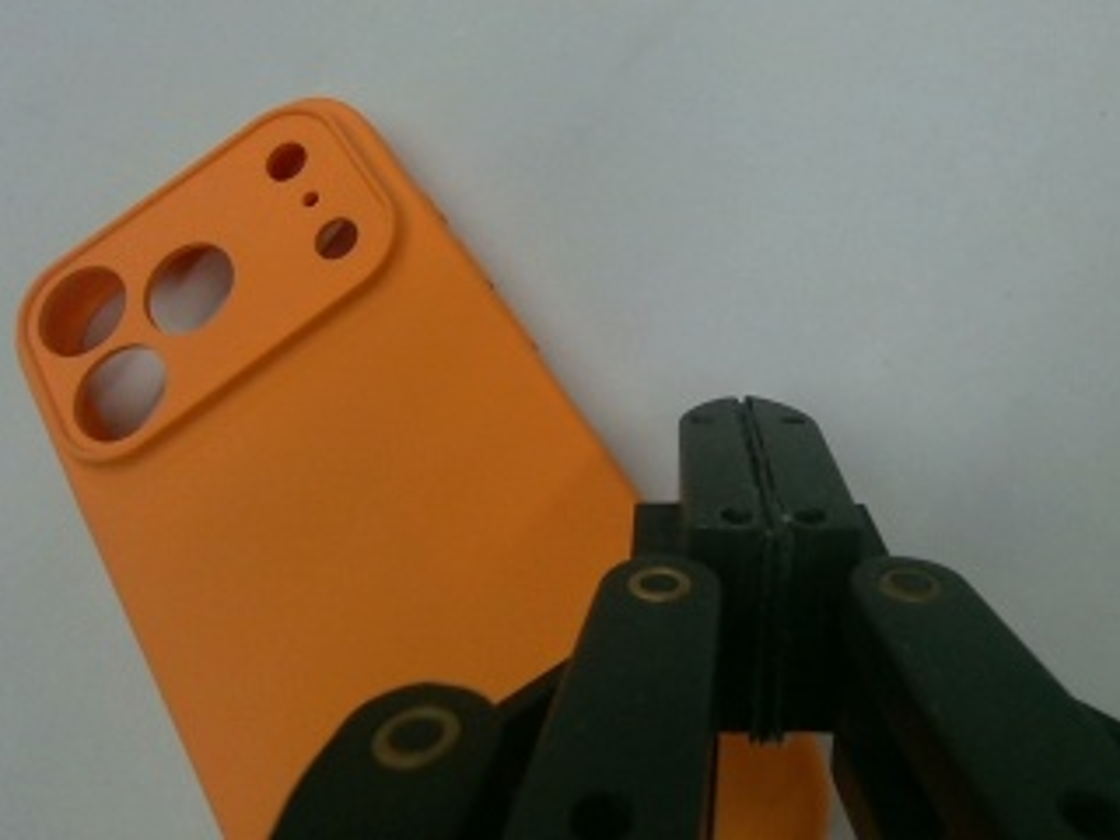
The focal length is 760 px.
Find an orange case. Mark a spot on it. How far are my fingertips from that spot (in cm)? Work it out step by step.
Where the fingertips would meet: at (727, 470), depth ≈ 11.4 cm
Orange case: at (355, 495), depth ≈ 11.7 cm
Forward = object depth - fingertip depth = 11.7 - 11.4 = 0.3 cm
Right of the fingertips ≈ -5.7 cm
Down from the fingertips ≈ 0.4 cm
Distance = √(forward² + right² + down²) = √(0.3² + (-5.7)² + 0.4²) = 5.7 cm
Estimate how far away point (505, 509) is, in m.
0.11
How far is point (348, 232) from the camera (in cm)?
13.0
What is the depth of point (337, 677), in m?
0.11
